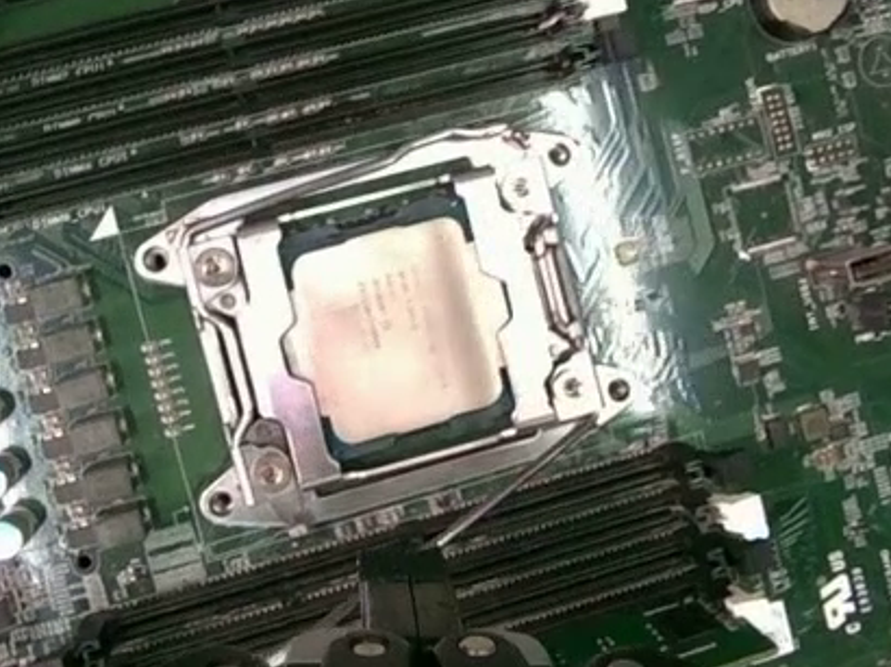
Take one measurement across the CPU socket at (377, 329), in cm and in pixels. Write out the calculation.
Actual size ~ 8.2 cm
Opposite edges: (212, 374), (571, 278)
Size in pixels = sqrt((571 - 212)**2 + (374 - 278)**2) = 372 px
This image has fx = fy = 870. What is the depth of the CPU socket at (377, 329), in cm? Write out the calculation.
Depth = focal length * actual size / size in pixels = 870 * 8.2 / 372 = 19.2 cm
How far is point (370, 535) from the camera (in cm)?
19.2
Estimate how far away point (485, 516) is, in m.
0.194
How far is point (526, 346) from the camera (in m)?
0.191
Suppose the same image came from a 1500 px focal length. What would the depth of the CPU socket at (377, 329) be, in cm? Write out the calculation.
Depth = focal length * actual size / size in pixels = 1500 * 8.2 / 372 = 33.1 cm
